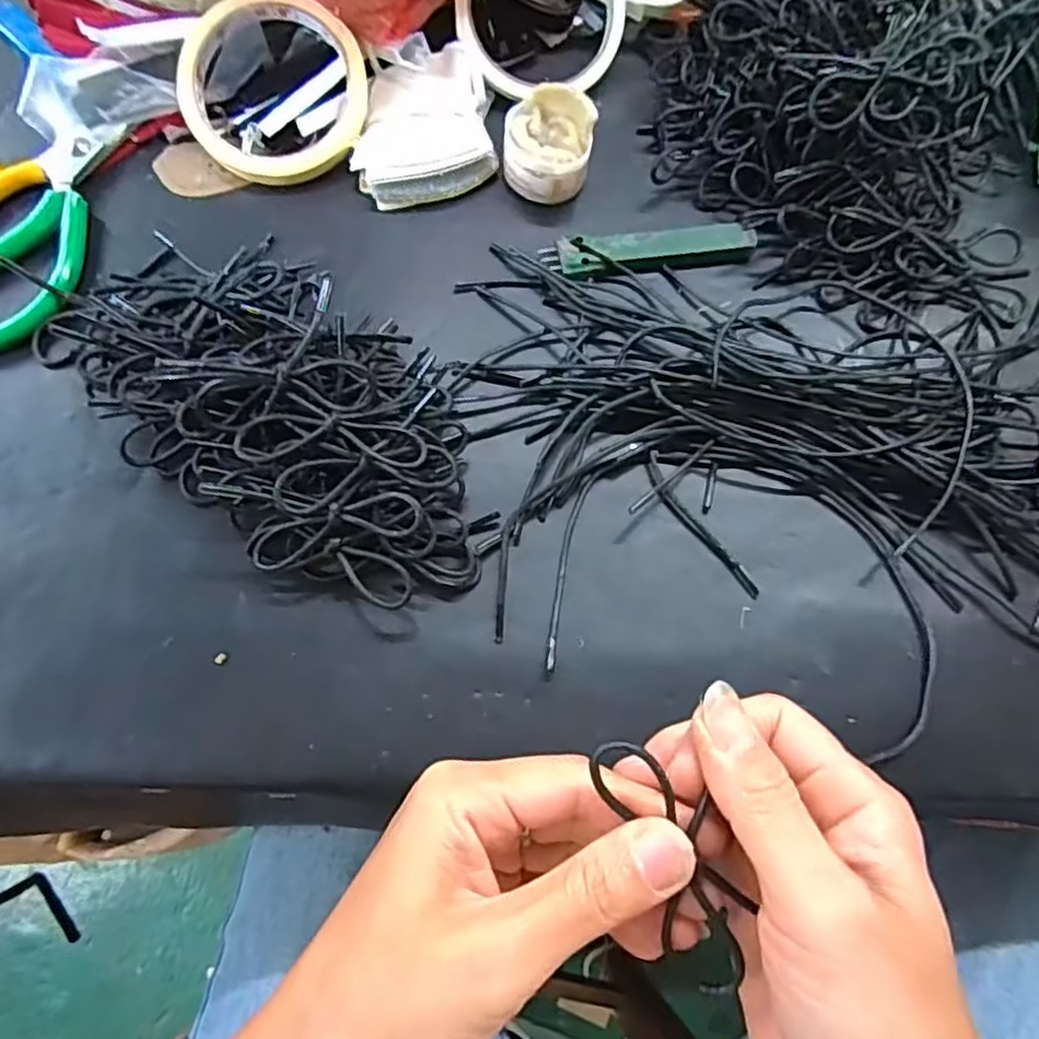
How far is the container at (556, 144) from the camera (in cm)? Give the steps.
Opposite edges: (550, 83), (550, 205)
Real span ≈ 6.2 cm
Apparent span = 205 − 83 = 122 px
Focal length ≈ 710 px
Depth = focal length × real span / apparent span = 710 × 6.2 / 122 = 36.1 cm
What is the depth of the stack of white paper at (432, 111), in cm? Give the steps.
Opposite edges: (418, 32), (418, 206)
Real span ≈ 9.1 cm
Apparent span = 206 − 32 = 174 px
Depth = focal length × real span / apparent span = 710 × 9.1 / 174 = 37.1 cm
